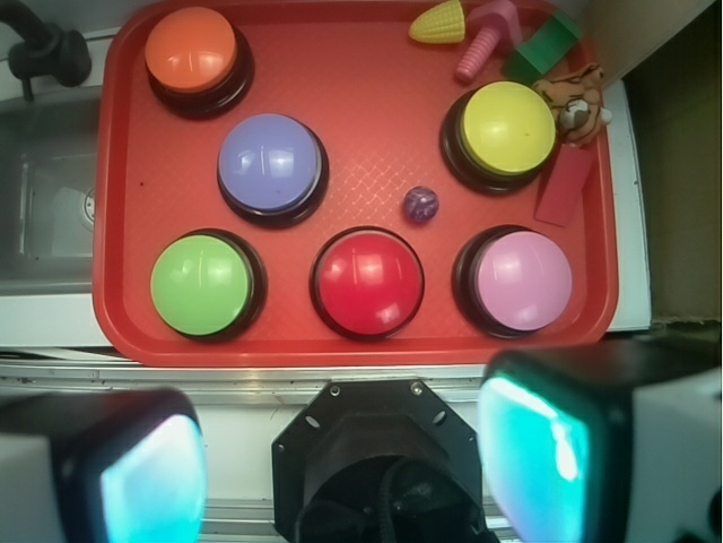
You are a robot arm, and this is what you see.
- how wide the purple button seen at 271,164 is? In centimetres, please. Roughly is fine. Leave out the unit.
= 7
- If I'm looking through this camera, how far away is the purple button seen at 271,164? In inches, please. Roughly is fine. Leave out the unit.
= 10
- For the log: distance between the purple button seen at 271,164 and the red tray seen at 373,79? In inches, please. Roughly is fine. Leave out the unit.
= 5
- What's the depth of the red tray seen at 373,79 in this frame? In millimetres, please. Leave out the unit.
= 301
